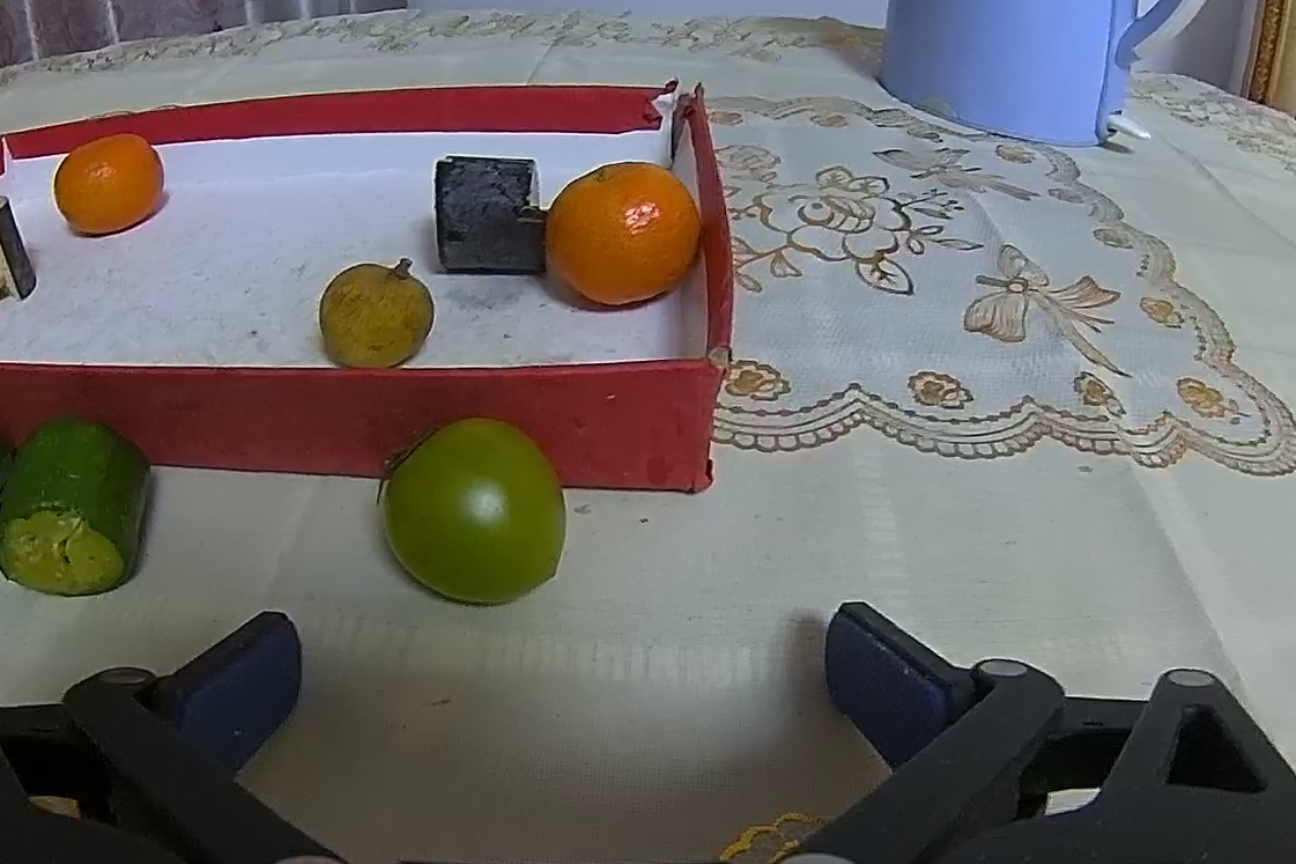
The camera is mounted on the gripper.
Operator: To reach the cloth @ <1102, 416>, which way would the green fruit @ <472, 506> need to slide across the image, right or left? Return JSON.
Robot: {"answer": "right"}
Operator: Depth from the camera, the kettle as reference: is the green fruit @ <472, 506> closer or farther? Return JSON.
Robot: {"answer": "closer"}
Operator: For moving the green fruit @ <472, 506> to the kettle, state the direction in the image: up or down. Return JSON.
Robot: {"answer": "up"}
